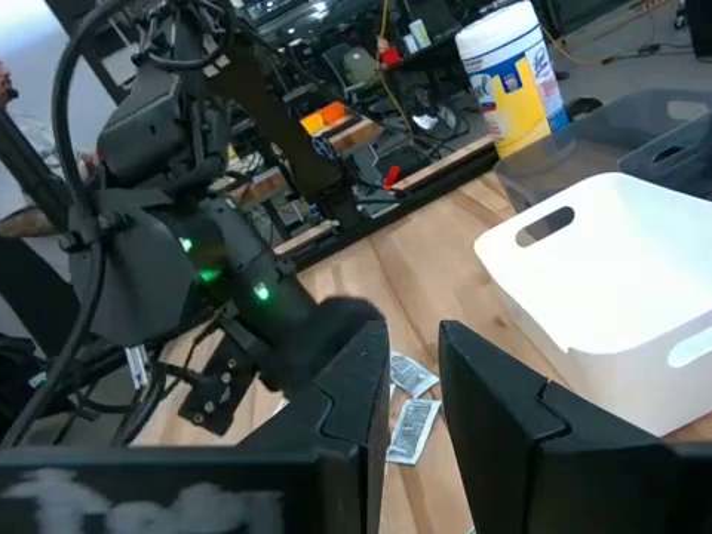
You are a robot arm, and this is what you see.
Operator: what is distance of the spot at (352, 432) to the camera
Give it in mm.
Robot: 62 millimetres or so.
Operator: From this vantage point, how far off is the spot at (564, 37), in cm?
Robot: Estimated at 468.6 centimetres.
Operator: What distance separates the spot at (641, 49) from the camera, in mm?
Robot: Close to 3696 millimetres.
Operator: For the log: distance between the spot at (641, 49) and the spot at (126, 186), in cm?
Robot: I'd say 446.9 centimetres.
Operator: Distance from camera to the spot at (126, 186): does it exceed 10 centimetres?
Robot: Yep.
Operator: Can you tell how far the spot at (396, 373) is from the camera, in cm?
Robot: I'd estimate 44.0 centimetres.
